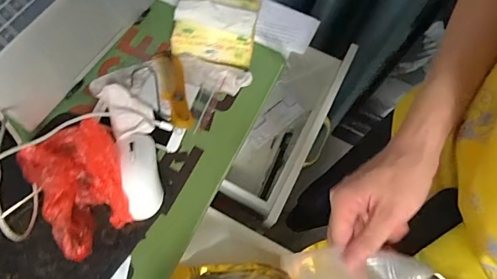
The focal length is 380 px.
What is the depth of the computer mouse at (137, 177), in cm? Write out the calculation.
Endpoints: (132, 134), (147, 220)
Actual size ≈ 11.5 cm
Apparent size = √((147 − 132)² + (220 − 134)²) = 87 px
Depth = focal length × actual size / apparent size = 380 × 11.5 / 87 = 50.2 cm
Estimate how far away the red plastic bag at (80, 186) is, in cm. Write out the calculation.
Endpoints: (30, 144), (87, 257)
Actual size ≈ 16.1 cm
Apparent size = √((87 − 30)² + (257 − 144)²) = 127 px
Depth = focal length × actual size / apparent size = 380 × 16.1 / 127 = 48.2 cm
